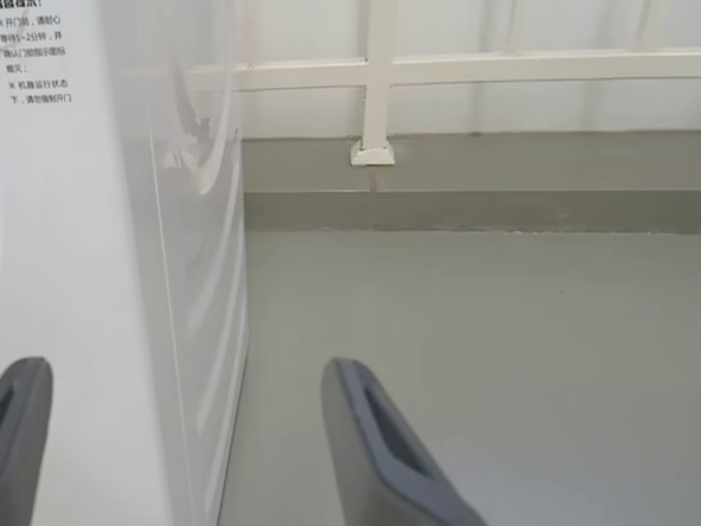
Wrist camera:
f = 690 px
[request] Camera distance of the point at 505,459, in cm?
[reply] Around 73.9 centimetres
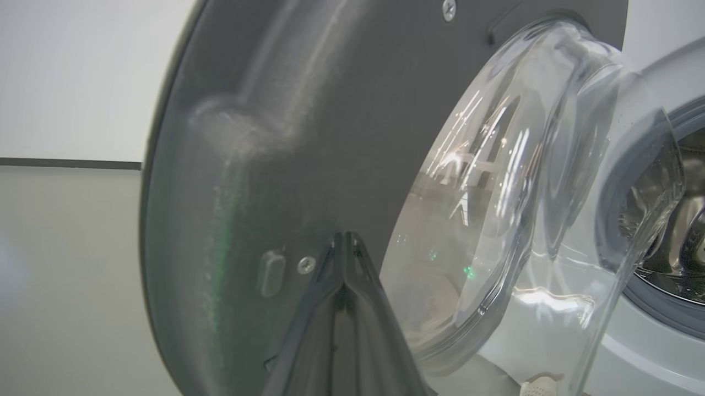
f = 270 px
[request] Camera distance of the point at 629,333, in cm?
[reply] Around 37.9 centimetres
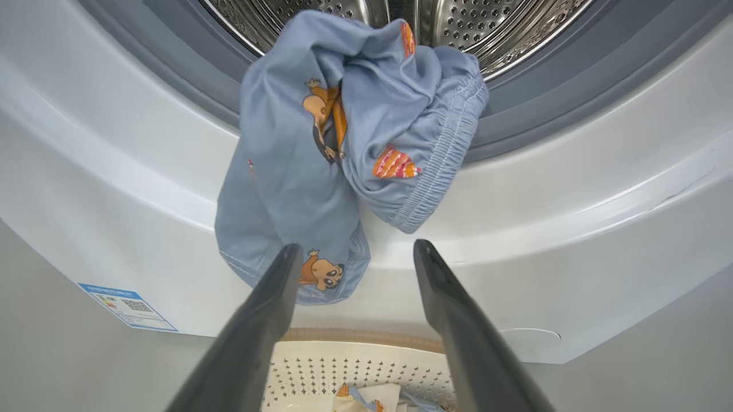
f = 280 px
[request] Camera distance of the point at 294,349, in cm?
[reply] Around 27.1 centimetres
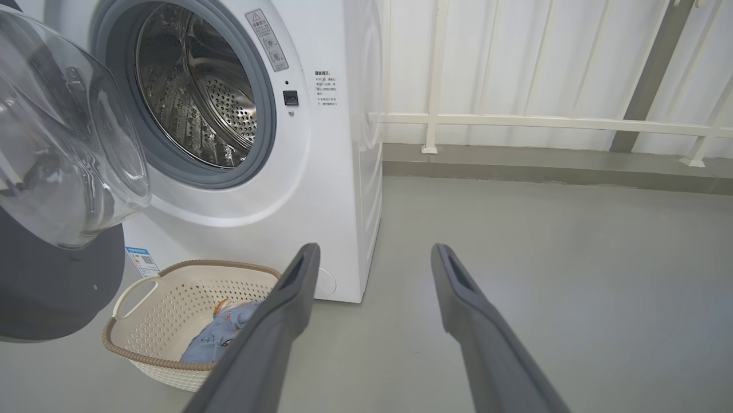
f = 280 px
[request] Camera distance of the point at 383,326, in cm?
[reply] Around 60.4 centimetres
